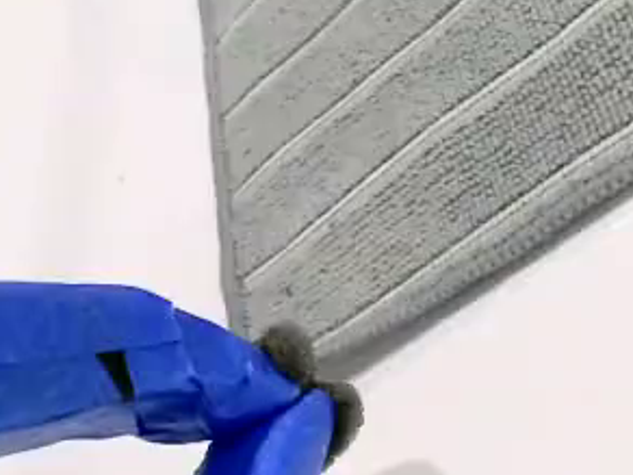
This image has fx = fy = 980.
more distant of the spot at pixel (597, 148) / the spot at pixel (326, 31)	the spot at pixel (326, 31)
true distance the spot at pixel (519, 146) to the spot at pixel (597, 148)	0.016m
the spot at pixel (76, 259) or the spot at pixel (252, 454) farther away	the spot at pixel (76, 259)
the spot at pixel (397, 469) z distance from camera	0.162m
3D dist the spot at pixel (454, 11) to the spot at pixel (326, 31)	0.038m
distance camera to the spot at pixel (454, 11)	0.191m
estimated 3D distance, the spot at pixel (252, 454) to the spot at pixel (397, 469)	0.050m
